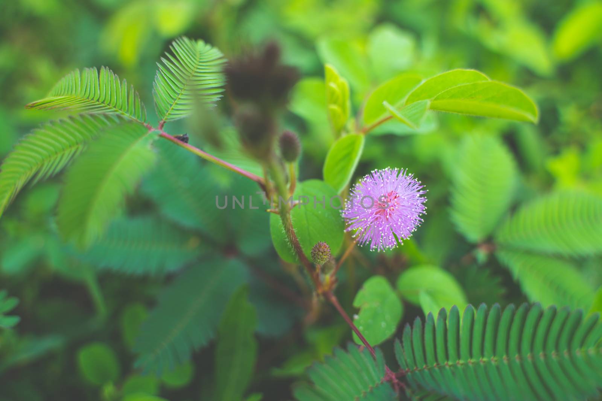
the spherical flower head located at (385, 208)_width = 21 millimetres
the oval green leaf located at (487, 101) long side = 23 millimetres
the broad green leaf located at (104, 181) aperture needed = 13 millimetres
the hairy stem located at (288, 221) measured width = 2 millimetres
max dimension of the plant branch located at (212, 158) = 29 millimetres
